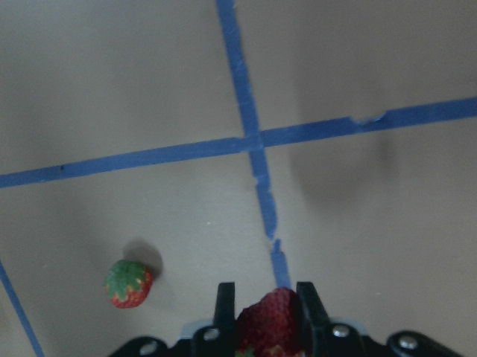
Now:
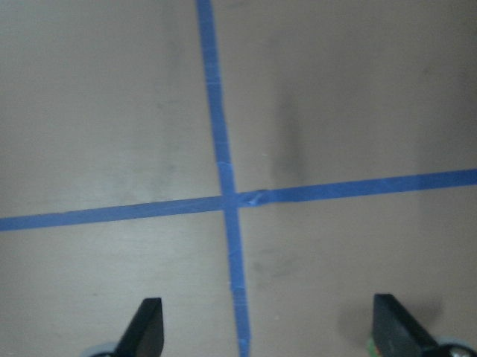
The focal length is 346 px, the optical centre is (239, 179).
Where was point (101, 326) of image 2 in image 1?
out of view
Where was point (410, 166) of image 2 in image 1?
out of view
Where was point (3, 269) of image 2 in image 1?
[382, 184]
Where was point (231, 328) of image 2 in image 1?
out of view
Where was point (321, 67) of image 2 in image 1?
out of view
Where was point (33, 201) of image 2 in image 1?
[458, 79]
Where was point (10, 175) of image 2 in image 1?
[426, 41]
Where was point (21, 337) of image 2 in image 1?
[389, 273]
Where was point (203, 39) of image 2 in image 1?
out of view
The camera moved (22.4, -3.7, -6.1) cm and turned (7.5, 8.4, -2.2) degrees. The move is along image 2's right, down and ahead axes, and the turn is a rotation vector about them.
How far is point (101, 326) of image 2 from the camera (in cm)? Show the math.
Same point in image 1: out of view, so can't triangulate
Estimated depth ≈ 25.5 cm
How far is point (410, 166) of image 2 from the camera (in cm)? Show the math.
Same point in image 1: out of view, so can't triangulate
Estimated depth ≈ 20.9 cm
